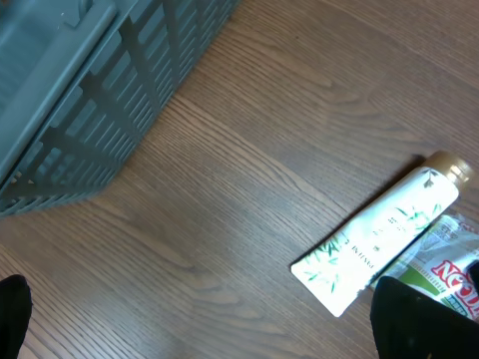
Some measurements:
In the wrist camera image, the vertical offset of the grey basket located at (x=13, y=123) from the gripper's pointing line is 0.033 m up.
Aligning the TCP with the grey basket located at (x=13, y=123) requires a shift to the left.
The axial distance from the jaws to the gold cap located at (x=444, y=161) is 0.251 m.
With the gripper as reference, the gold cap located at (x=444, y=161) sits to the right.
The approach depth from the fingertips to the grey basket located at (x=13, y=123) is about 0.065 m.
